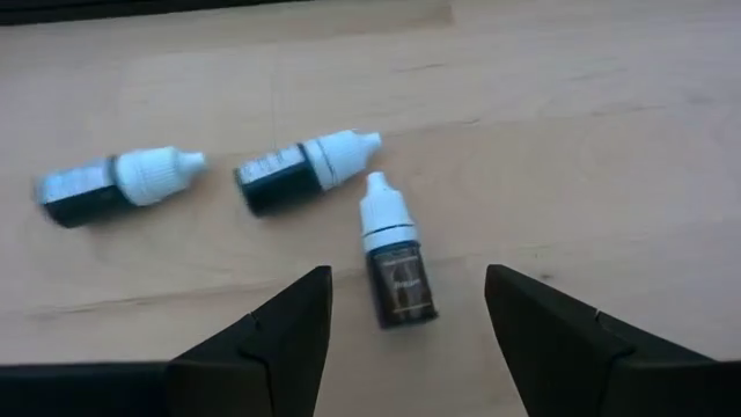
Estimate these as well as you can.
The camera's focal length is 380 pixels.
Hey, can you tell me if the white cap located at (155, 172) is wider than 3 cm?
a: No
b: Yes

a

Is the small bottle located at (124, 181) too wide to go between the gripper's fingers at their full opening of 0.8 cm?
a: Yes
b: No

a

